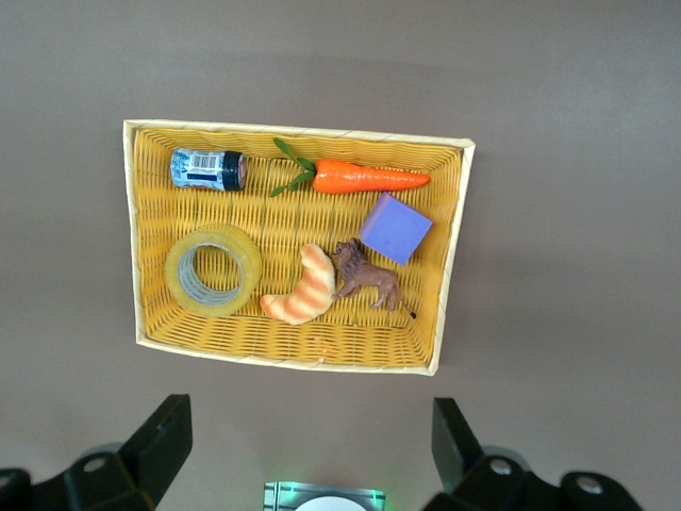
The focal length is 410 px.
Prompt: lateral offset of the tape at 199,298 from the gripper fingers?
[A] 170 millimeters to the left
[B] 170 millimeters to the right
Response: A

Prompt: how far left right up down to get on the purple block
[A] 73 millimeters to the right, 55 millimeters down
[B] 73 millimeters to the left, 55 millimeters up
[C] 73 millimeters to the left, 55 millimeters down
[D] 73 millimeters to the right, 55 millimeters up
Response: D

Prompt: In the camera on the hand, the plastic carrot is how much up or down from the gripper center line?
[A] 117 millimeters up
[B] 117 millimeters down
Response: A

